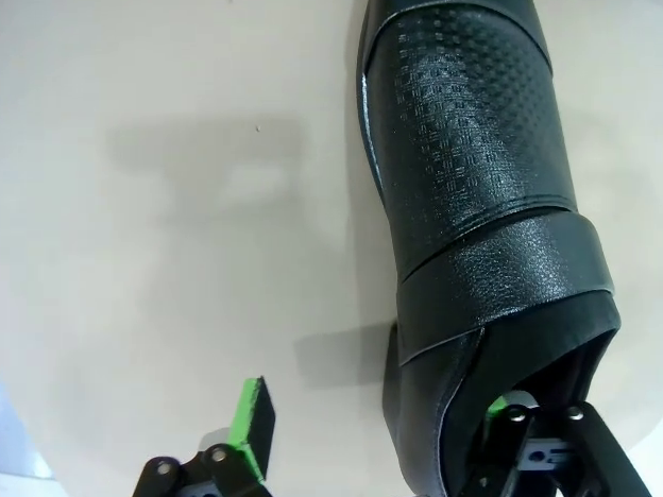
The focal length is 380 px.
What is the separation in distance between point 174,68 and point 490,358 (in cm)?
14.7

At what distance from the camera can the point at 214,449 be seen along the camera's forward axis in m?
0.090

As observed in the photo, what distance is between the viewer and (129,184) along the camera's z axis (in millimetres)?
139

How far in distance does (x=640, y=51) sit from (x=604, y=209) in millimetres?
114

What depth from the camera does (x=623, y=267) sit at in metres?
0.209

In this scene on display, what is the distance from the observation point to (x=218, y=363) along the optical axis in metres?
0.169

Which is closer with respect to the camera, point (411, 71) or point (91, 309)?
point (411, 71)

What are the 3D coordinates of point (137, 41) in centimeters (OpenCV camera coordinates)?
(-7.7, -8.2, 12.3)

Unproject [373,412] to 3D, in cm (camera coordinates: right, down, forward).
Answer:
(2.3, 9.0, 19.6)

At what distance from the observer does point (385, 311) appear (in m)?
0.178

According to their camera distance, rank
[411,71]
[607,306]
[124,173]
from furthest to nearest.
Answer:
[124,173] > [411,71] > [607,306]

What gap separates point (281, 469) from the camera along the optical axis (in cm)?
19.7

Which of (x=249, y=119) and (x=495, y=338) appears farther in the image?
(x=249, y=119)

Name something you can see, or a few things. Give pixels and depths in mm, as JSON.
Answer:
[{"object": "shoe", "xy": [471, 193], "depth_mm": 100}]

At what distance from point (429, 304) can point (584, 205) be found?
150 millimetres

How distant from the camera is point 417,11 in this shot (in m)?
0.108

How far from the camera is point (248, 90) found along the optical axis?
13.9cm

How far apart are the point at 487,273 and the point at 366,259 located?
0.080 metres
